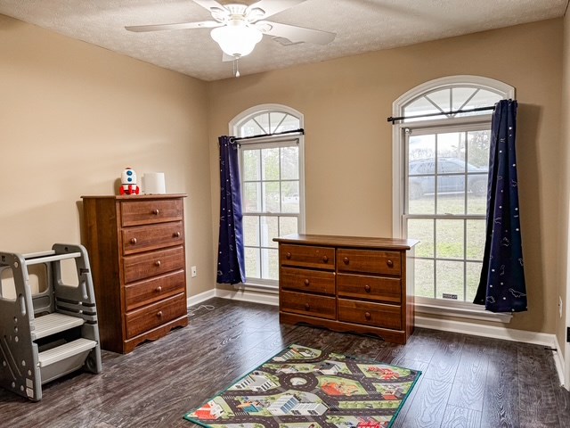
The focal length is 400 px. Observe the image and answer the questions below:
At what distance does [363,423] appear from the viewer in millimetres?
2188

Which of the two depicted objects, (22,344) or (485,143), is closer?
(22,344)

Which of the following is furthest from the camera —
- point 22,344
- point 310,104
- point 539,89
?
point 310,104

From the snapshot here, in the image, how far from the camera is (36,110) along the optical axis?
3.07 meters

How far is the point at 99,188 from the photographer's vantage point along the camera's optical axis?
357 centimetres

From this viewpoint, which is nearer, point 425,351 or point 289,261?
point 425,351

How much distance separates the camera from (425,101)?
3.64m

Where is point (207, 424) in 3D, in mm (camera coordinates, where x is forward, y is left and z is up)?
(2217, 429, -1173)

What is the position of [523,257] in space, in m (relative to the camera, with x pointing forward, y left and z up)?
(3.21, -1.92, -0.35)

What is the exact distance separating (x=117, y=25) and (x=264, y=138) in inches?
72.7

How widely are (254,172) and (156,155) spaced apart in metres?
1.12

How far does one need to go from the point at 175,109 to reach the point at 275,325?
2.52 metres

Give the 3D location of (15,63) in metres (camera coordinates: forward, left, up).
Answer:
(2.93, 1.98, 1.10)

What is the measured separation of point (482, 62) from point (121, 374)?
375 centimetres

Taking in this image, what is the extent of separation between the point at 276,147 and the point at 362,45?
1.40m

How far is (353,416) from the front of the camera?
7.42ft

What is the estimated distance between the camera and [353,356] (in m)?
3.08

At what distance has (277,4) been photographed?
2.08 m

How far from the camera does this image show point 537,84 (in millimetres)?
3145

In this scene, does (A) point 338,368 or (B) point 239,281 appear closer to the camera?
(A) point 338,368

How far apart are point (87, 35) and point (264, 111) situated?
1.88 meters

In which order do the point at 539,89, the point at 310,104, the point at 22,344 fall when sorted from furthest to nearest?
the point at 310,104, the point at 539,89, the point at 22,344

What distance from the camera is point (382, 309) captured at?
11.0ft
